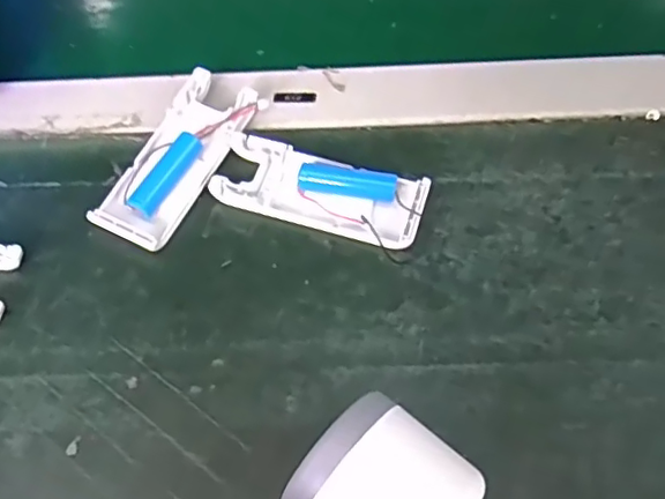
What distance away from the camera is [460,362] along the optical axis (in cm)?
30.0

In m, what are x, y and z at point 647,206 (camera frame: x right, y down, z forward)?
(0.158, -0.021, 0.342)

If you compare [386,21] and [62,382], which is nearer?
[62,382]

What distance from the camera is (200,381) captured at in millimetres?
292

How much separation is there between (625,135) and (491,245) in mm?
103

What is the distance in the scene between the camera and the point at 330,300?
1.032ft

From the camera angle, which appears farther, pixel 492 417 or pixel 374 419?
pixel 492 417

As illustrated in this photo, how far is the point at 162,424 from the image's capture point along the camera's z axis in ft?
0.922

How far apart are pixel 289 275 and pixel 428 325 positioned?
0.234ft

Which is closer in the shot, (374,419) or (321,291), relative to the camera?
(374,419)

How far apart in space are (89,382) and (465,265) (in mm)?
186

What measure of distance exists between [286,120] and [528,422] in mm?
201

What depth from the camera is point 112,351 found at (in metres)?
0.297

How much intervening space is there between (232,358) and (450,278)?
11.2 centimetres

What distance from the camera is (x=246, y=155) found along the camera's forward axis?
34.9 cm

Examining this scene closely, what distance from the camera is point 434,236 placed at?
333 mm

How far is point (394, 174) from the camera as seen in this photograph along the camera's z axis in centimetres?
34.0

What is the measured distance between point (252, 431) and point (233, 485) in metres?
0.025

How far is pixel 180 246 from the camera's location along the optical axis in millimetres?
326

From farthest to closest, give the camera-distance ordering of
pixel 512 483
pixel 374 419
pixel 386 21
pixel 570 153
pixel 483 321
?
pixel 386 21, pixel 570 153, pixel 483 321, pixel 512 483, pixel 374 419

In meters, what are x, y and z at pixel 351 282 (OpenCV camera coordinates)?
(0.009, 0.016, 0.320)

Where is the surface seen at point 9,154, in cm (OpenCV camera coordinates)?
(-17.3, -5.1, 34.9)

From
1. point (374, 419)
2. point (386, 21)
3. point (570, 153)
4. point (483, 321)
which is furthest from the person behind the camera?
point (386, 21)
